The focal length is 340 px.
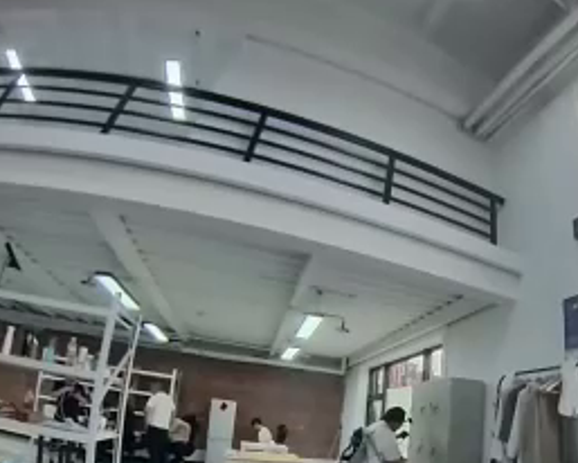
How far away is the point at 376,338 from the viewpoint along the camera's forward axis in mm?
5502

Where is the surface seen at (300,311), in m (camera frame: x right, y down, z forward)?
(0.122, 1.049, 4.592)

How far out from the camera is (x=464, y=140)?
13.041 feet

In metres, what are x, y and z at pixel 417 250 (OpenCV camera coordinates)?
(1.067, 0.126, 2.802)

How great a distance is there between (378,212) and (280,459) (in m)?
3.555

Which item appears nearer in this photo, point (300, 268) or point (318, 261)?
point (318, 261)

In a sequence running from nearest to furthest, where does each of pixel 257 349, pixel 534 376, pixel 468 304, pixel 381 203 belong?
pixel 534 376
pixel 381 203
pixel 468 304
pixel 257 349

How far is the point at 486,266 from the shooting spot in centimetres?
283.8

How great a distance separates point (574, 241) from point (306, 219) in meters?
2.275

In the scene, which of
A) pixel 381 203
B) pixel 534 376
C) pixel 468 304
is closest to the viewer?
pixel 534 376

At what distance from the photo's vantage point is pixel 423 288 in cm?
362.8

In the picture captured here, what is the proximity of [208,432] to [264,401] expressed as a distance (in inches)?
47.52

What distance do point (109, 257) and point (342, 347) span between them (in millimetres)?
4148

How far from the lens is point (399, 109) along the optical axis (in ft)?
13.067

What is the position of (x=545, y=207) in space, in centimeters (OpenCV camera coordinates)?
(238.4, -39.7, 276.1)

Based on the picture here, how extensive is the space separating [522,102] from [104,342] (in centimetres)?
460.3

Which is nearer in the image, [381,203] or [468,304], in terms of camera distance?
[381,203]

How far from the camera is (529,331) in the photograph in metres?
2.412

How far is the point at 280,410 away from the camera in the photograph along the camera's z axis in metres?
5.993

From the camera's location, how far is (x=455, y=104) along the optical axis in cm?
403.6

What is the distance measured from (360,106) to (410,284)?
6.744 ft

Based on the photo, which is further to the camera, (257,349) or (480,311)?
(257,349)

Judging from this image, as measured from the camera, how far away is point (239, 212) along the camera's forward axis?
276.6 centimetres
